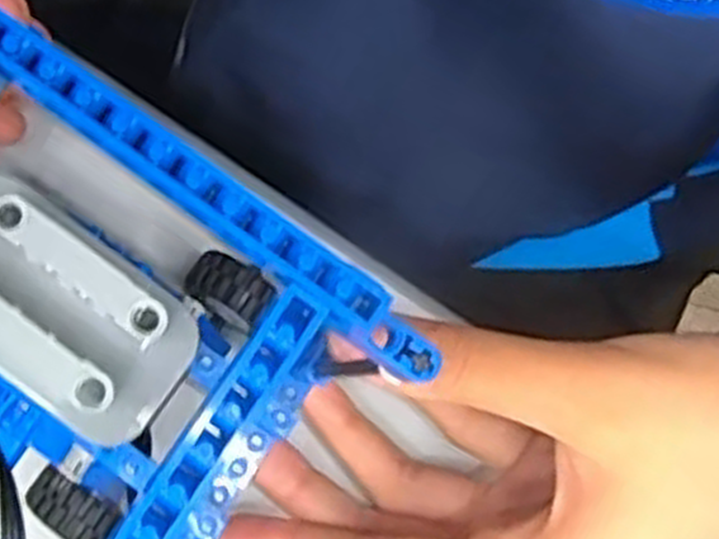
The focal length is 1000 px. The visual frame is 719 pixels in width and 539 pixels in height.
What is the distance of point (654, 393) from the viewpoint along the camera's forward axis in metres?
0.233

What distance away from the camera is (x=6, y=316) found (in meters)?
0.174

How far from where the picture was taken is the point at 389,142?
0.348 metres

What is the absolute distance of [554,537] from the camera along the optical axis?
9.72 inches

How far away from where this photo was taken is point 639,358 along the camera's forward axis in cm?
23.9

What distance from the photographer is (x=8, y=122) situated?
27.0cm

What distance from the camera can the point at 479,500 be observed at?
0.950 ft

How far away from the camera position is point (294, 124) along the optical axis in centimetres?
34.3
